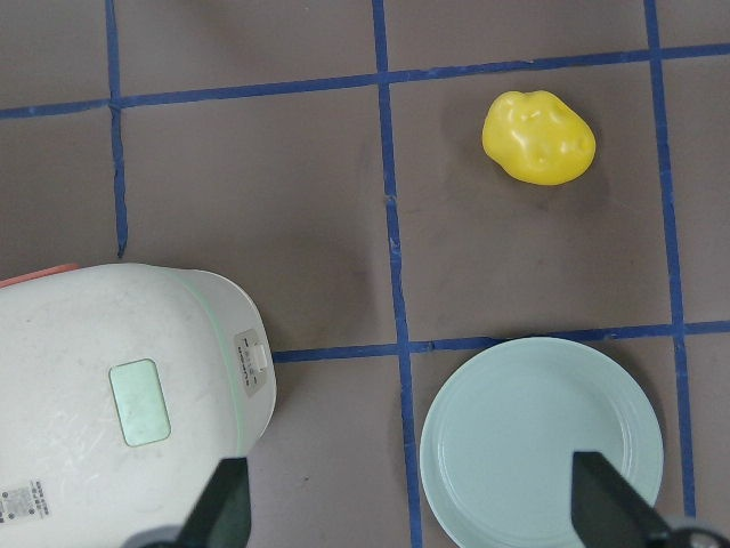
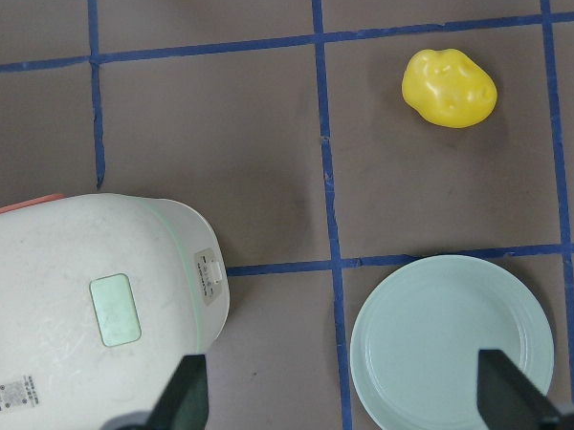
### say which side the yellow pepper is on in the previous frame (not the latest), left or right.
right

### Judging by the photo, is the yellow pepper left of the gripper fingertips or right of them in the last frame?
right

